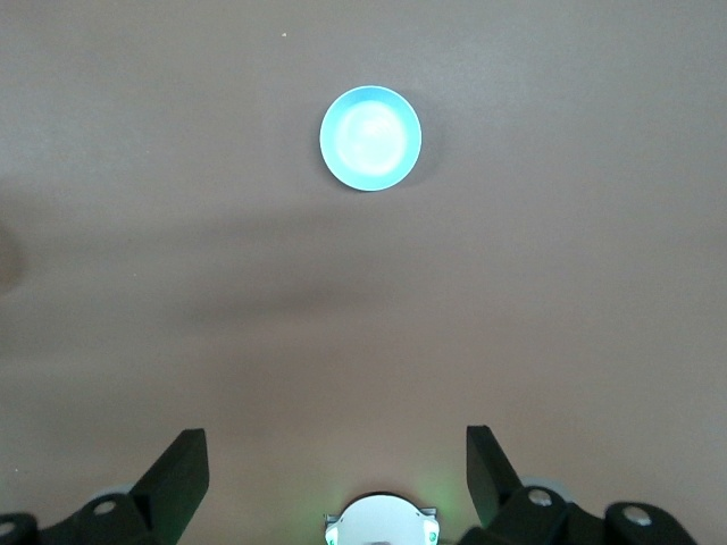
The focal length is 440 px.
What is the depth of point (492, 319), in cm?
62.0
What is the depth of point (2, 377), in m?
0.661
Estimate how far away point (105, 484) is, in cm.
71.4
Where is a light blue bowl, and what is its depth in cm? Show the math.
Position in the image: (369, 127)
Opposite edges: (370, 86), (370, 190)
Size in pixels = 190 - 86 = 104 px
Physical size ≈ 12.1 cm
Depth = focal length * physical size / size in pixels = 440 * 12.1 / 104 = 51.2 cm
